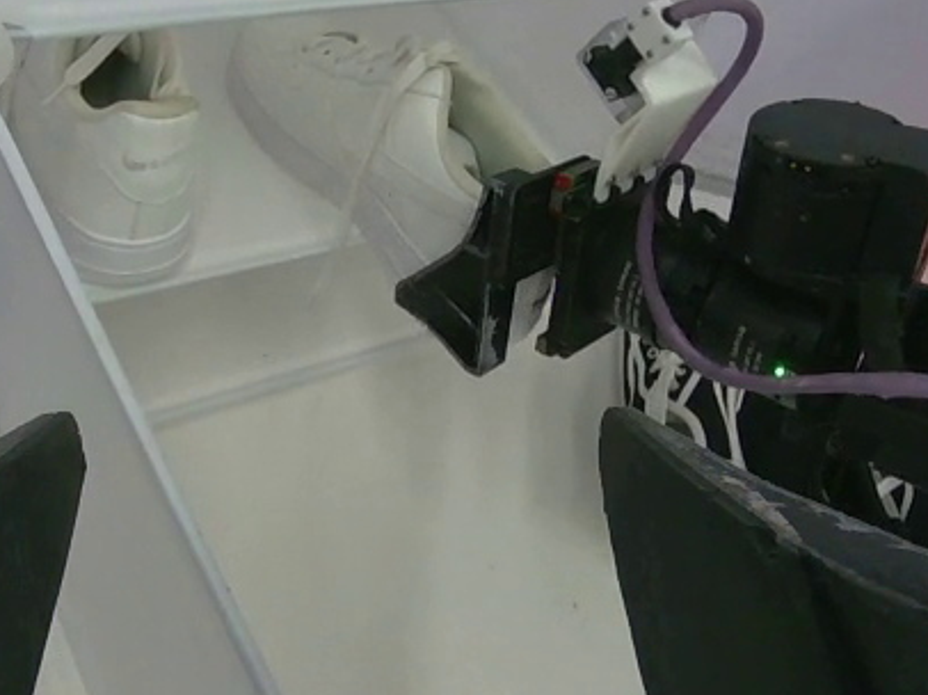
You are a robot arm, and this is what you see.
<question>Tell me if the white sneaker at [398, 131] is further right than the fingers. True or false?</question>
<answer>true</answer>
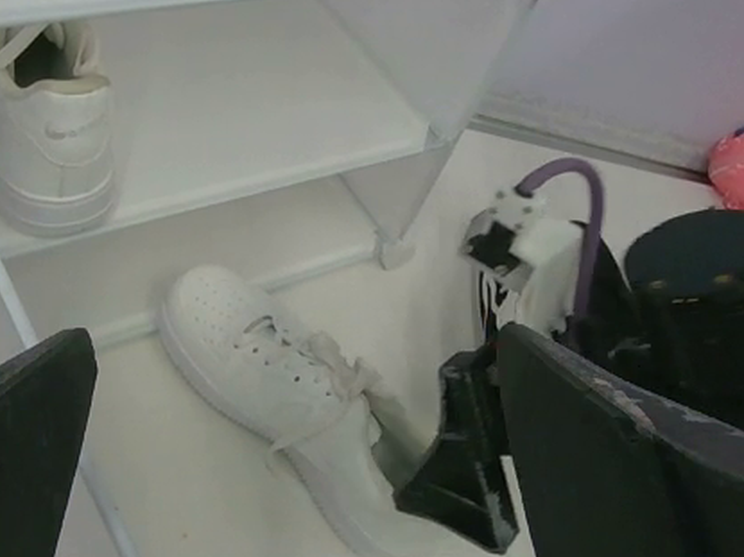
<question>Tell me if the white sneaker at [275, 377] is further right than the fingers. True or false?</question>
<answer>false</answer>
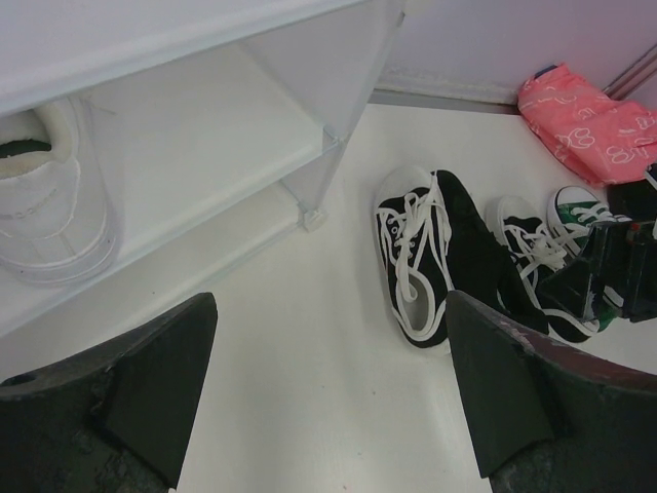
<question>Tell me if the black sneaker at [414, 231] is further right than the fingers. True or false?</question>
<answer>true</answer>
